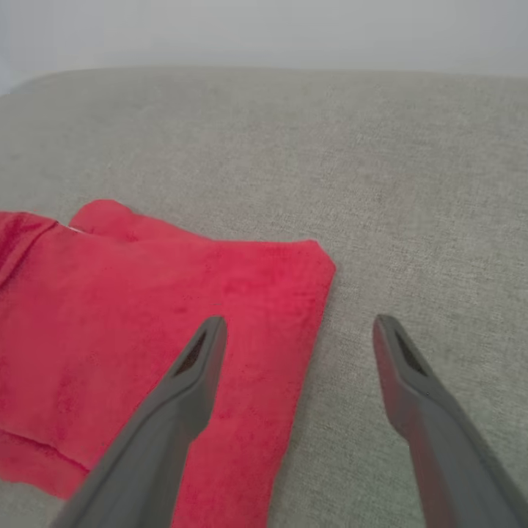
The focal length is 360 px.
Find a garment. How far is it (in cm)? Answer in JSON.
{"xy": [101, 338], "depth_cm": 17.0}
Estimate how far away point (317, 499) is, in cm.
15.6
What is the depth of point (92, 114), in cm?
39.8
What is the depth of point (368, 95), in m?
0.304
